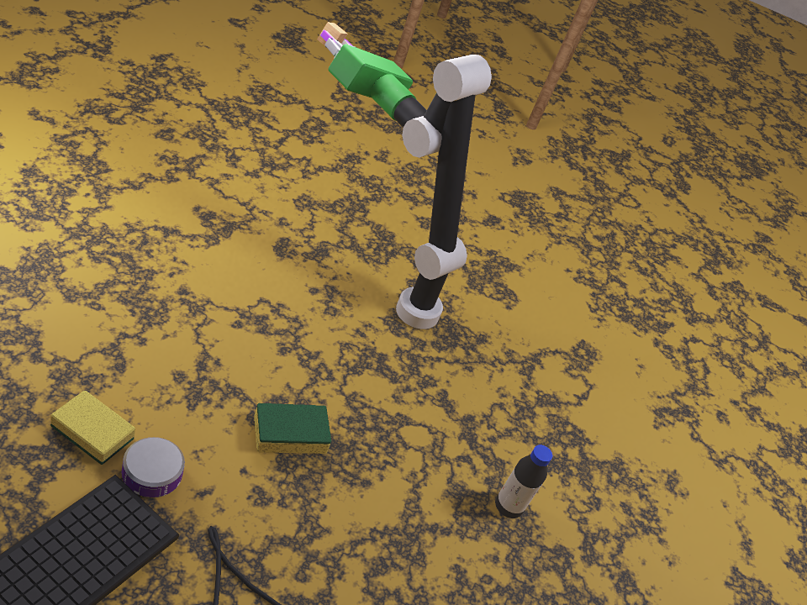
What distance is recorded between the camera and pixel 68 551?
1.18 metres

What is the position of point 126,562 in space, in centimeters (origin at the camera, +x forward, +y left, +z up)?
(119.1, 36.2, -34.0)

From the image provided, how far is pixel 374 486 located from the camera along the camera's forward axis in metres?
1.41

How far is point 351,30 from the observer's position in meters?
2.43

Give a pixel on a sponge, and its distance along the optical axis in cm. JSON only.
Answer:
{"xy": [92, 427], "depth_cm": 131.0}

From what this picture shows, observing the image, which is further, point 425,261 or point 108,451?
point 425,261

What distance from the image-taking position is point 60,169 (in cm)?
171.9

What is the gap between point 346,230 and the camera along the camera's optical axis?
183.1cm

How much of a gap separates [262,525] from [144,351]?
0.36 metres

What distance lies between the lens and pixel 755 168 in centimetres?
252.6

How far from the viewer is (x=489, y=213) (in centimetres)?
201.2

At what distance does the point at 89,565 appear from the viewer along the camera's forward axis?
1174 millimetres

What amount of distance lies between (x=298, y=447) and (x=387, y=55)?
1327 millimetres

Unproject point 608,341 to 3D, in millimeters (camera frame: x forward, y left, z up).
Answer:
(1816, -408, -78)

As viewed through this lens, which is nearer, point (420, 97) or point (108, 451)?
point (108, 451)

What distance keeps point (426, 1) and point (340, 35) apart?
1.17 m

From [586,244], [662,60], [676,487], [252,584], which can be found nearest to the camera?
[252,584]

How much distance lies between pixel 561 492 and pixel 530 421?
0.15 m
